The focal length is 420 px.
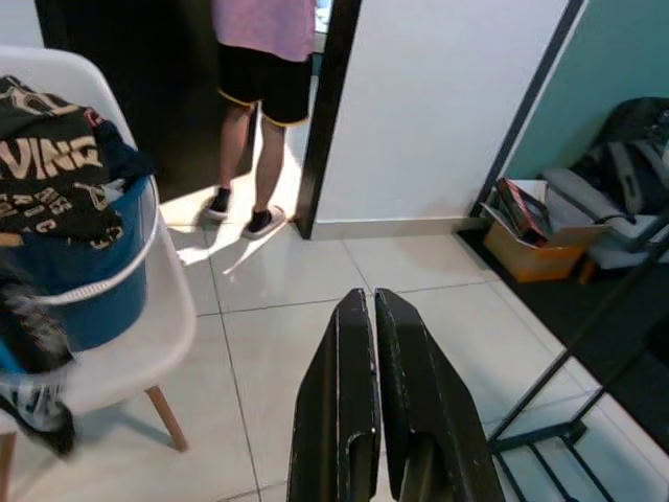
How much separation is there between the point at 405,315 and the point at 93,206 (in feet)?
1.84

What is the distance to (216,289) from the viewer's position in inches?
51.93

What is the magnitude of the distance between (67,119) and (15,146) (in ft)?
0.28

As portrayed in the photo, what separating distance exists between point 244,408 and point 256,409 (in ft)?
0.10

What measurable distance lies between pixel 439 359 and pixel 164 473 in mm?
1008

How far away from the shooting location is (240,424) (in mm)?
1010

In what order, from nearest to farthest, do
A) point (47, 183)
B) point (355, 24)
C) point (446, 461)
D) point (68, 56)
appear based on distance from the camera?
point (446, 461), point (47, 183), point (68, 56), point (355, 24)

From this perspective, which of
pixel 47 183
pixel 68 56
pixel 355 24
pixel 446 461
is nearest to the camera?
pixel 446 461

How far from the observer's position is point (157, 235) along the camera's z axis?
33.44 inches

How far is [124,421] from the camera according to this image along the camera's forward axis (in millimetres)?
952

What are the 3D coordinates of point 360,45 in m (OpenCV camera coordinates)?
(0.075, -0.588, 1.239)

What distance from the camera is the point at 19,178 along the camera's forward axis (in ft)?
1.71

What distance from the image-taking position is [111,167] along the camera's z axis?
0.62 m

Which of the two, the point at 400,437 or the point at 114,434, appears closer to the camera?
the point at 400,437

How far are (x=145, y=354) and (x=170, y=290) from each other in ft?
0.43

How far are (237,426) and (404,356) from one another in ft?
3.43

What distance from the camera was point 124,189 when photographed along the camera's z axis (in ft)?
2.07

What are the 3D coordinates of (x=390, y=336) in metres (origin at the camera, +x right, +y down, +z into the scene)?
(0.011, 0.018, 0.083)

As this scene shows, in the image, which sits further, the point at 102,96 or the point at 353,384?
the point at 102,96

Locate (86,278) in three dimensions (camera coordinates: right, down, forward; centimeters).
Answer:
(-37.0, 5.2, 62.0)

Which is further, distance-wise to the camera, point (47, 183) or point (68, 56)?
point (68, 56)

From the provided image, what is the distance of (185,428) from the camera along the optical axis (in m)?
0.97

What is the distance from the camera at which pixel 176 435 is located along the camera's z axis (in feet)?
3.00
